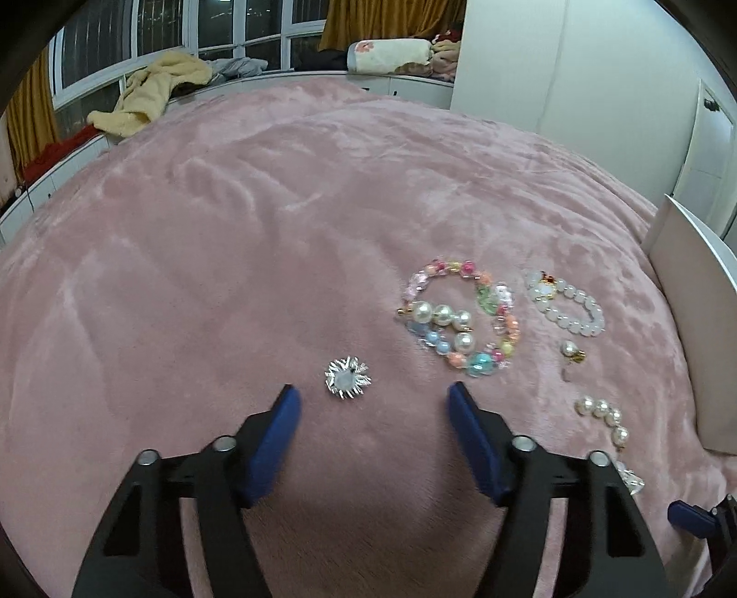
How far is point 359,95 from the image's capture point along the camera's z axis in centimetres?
52.4

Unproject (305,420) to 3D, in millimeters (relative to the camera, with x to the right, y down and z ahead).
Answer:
(-28, 44, 112)

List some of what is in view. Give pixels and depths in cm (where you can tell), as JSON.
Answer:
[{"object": "small gold earring", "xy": [572, 352], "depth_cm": 14.8}, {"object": "colourful bead bracelet", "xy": [461, 318]}, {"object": "pink blanket", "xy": [231, 239], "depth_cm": 16.5}, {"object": "white bead bracelet", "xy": [569, 304]}, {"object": "pearl strand", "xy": [604, 414]}, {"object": "silver spiky earring", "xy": [348, 378], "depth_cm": 12.5}]

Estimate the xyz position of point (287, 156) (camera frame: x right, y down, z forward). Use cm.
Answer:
(-8.4, -16.3, 24.4)

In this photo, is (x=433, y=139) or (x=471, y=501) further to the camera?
(x=433, y=139)

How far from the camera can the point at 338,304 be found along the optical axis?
14.9 centimetres

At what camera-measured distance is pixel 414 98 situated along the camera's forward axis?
3.752 ft

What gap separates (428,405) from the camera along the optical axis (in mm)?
122

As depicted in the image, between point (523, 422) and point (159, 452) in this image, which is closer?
point (159, 452)

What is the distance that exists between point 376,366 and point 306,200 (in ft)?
0.475

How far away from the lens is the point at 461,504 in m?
0.096

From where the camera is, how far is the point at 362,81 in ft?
3.786

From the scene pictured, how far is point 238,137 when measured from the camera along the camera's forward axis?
277 mm

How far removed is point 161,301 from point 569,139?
4.762 ft

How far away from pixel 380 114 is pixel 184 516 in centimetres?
54.4

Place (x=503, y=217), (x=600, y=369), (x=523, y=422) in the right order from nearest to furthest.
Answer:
1. (x=523, y=422)
2. (x=600, y=369)
3. (x=503, y=217)

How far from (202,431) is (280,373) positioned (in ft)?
0.151

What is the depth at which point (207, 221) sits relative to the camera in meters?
0.173
